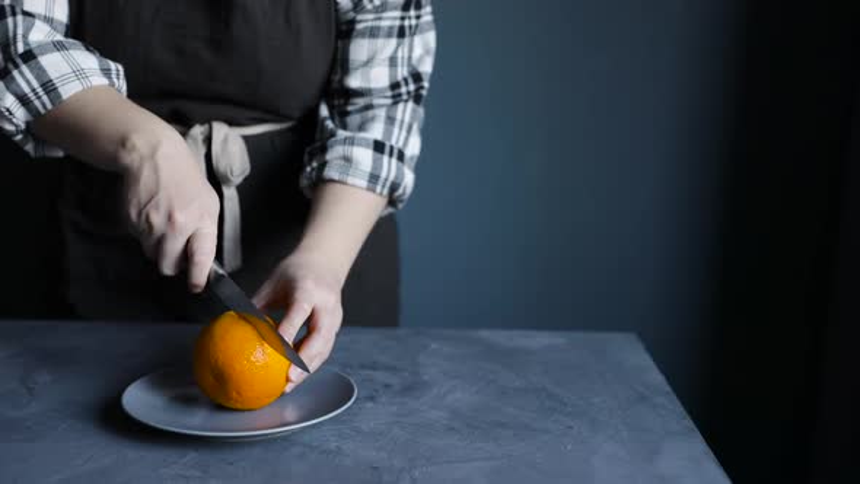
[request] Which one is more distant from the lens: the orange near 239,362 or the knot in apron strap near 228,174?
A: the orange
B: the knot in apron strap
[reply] B
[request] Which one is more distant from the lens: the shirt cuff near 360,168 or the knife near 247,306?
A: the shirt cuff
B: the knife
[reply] A
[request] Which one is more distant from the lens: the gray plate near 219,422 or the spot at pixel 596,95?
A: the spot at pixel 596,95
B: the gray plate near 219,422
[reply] A
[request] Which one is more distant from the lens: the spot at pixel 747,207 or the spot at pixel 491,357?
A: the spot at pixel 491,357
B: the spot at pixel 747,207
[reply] B
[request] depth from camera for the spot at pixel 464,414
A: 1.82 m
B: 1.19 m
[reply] B
